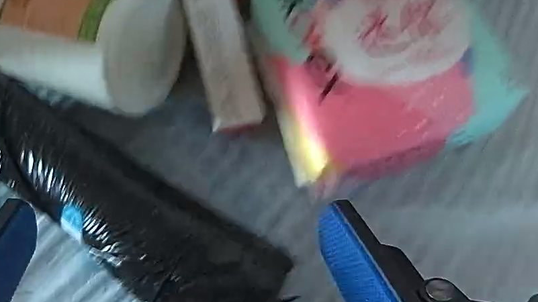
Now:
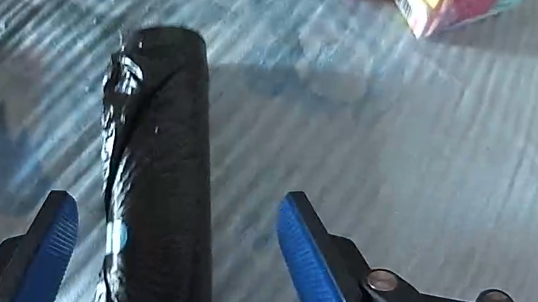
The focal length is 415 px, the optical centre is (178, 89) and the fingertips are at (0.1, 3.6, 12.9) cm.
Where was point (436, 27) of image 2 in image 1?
[331, 196]
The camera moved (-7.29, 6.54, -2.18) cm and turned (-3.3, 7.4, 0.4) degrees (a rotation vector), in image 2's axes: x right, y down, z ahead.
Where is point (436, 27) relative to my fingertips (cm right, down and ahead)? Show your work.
In image 1: (331, 196)
Lens distortion: too large to triangulate
Depth: about 16.2 cm
Right of the camera: about 11.8 cm
Down from the camera: about -2.8 cm
Offset = (right, down, depth) - fingertips = (11.8, -2.8, 16.2) - (0.1, 3.6, 12.9) = (11.7, -6.4, 3.3) cm
Would closing now pinch that exact spot? no
